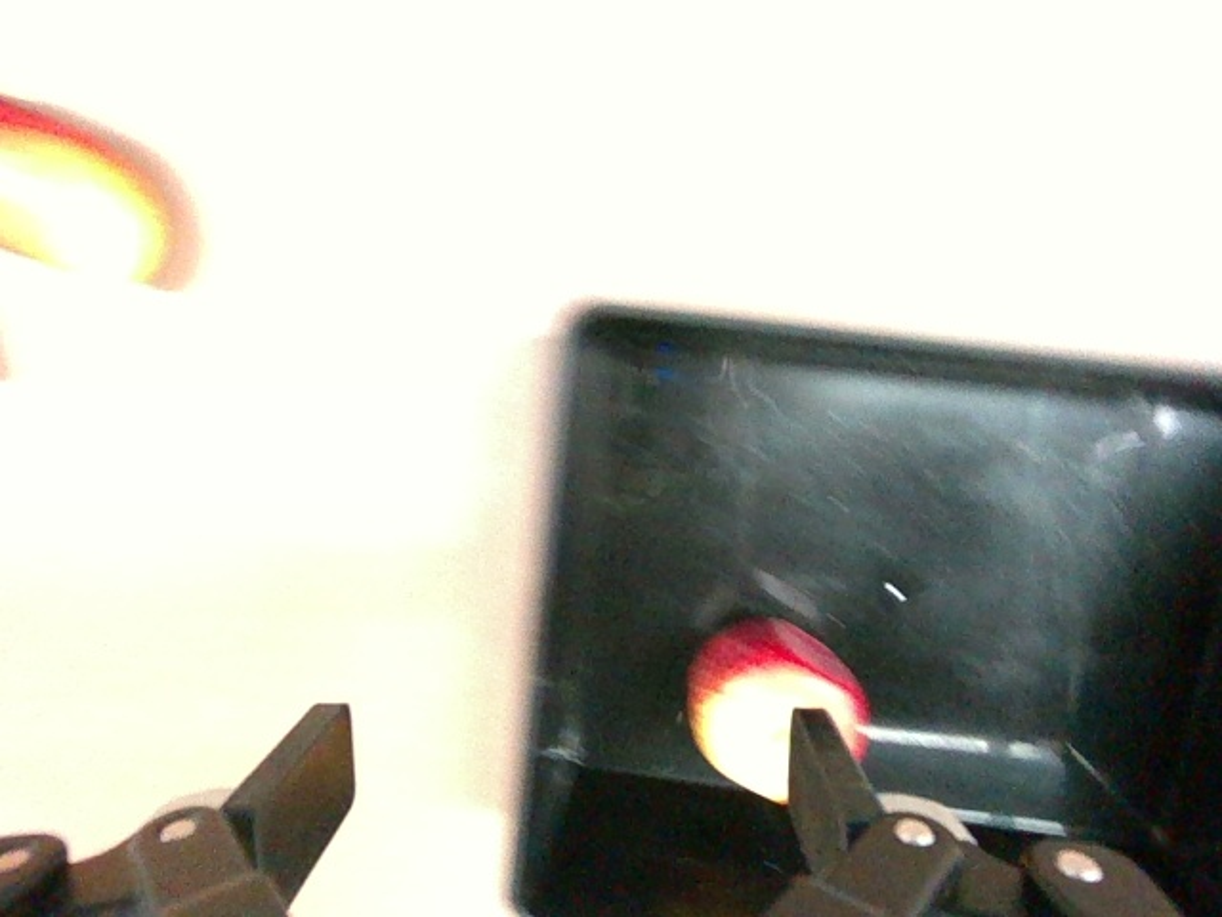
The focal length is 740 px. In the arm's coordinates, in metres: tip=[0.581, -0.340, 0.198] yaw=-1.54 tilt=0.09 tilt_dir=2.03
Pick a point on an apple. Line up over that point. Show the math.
Apple: at (760, 669)
Going straight down, the gripper lands at: (628, 544)
Offset right in the image ~ 0.058 m
Offset up in the image ~ -0.039 m
Image right, in the arm's axes = (cos(yaw), sin(yaw)) = (cos(-1.54), sin(-1.54)) = (0.031, -1.000)
Image up, in the arm's axes = (-sin(yaw), cos(yaw)) = (1.000, 0.031)
Move = offset right * image right + offset up * image up = 0.058 * (0.031, -1.000) + (-0.039) * (1.000, 0.031) = (-0.037, -0.059) m
Target = tip + move = (0.581, -0.340) + (-0.037, -0.059) = (0.544, -0.399) m
Distance to move = sqrt((-0.037)**2 + (-0.059)**2) = 0.070 m
Lined up before moving (within 0.02 m)? 0.070 >= 0.02, so no
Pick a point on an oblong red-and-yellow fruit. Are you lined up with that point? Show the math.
Oblong red-and-yellow fruit: at (83, 209)
Going straight down, the gripper lands at: (628, 544)
Offset right in the image ~ -0.228 m
Offset up in the image ~ 0.156 m
Image right, in the arm's axes = (cos(yaw), sin(yaw)) = (cos(-1.54), sin(-1.54)) = (0.031, -1.000)
Image up, in the arm's axes = (-sin(yaw), cos(yaw)) = (1.000, 0.031)
Move = offset right * image right + offset up * image up = -0.228 * (0.031, -1.000) + 0.156 * (1.000, 0.031) = (0.149, 0.233) m
Target = tip + move = (0.581, -0.340) + (0.149, 0.233) = (0.730, -0.107) m
Distance to move = sqrt(0.149**2 + 0.233**2) = 0.277 m
Lined up (within 0.02 m)? 0.277 >= 0.02, so no
